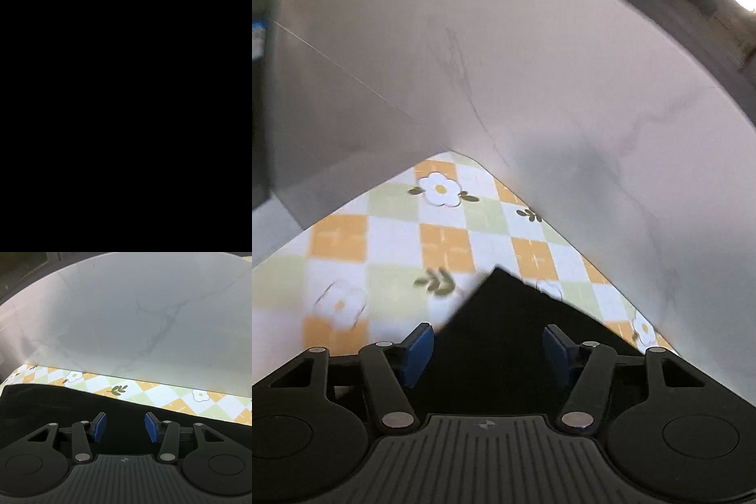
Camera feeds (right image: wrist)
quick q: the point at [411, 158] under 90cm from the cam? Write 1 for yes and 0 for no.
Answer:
1
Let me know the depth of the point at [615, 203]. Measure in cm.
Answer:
33.6
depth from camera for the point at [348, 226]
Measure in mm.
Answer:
271
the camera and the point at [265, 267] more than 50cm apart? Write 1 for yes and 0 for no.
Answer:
0
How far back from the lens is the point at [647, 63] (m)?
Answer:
0.231
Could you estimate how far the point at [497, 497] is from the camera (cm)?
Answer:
3.9
